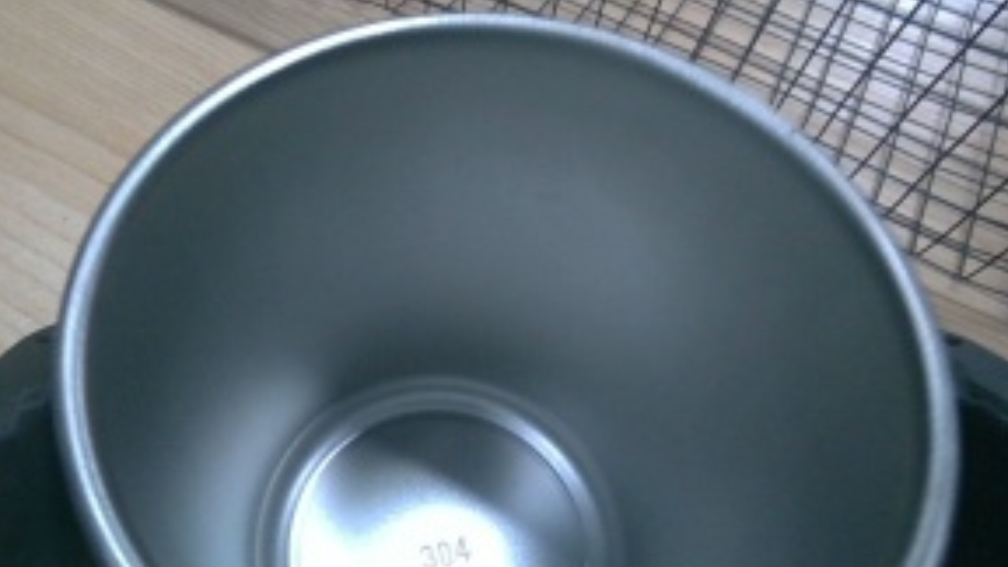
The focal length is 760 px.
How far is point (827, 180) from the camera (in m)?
0.08
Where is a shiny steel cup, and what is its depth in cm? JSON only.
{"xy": [512, 316], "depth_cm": 11.0}
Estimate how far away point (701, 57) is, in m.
0.25
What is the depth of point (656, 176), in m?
0.09
